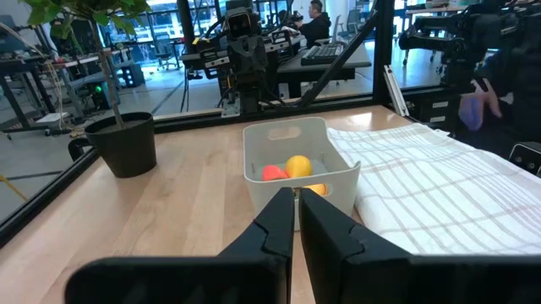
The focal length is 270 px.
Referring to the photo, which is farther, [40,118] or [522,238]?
[40,118]

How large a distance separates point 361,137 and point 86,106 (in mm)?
4859

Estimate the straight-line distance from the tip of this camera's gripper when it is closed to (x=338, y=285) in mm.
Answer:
47

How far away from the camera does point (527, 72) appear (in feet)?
2.120

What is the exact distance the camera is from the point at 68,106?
375.5 cm

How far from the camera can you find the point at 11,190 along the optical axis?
2309 millimetres

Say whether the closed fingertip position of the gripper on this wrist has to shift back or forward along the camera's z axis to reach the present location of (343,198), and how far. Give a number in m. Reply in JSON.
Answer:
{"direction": "forward", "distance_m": 0.207}

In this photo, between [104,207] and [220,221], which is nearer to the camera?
[220,221]

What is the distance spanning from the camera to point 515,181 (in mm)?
350

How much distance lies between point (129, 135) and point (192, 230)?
0.740 feet

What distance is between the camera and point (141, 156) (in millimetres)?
513

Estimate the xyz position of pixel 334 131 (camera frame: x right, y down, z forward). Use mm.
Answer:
(129, -49, 572)

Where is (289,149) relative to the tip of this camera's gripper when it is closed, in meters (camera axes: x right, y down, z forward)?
(0.021, -0.028, 0.390)

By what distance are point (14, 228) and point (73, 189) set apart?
4.48 inches

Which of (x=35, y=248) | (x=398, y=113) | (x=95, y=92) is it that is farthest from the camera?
(x=95, y=92)

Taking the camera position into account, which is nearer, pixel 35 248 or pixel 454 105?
pixel 35 248

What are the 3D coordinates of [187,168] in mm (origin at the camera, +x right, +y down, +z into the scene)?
(-168, 27, 537)

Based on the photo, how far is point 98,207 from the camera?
1.441 ft

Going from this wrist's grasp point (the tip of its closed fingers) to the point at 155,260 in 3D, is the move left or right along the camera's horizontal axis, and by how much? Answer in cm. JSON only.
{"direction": "left", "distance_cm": 2.5}

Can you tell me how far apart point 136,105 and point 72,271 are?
3750mm

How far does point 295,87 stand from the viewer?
46.18 inches

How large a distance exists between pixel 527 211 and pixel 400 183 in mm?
136

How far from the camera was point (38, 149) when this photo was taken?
10.289 ft

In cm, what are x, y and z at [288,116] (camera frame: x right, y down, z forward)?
(4.4, -10.7, 76.1)

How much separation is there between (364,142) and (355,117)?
0.188m

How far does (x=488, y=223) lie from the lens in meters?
0.306

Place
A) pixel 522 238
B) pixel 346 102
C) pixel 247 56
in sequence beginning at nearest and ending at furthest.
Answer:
pixel 522 238 → pixel 247 56 → pixel 346 102
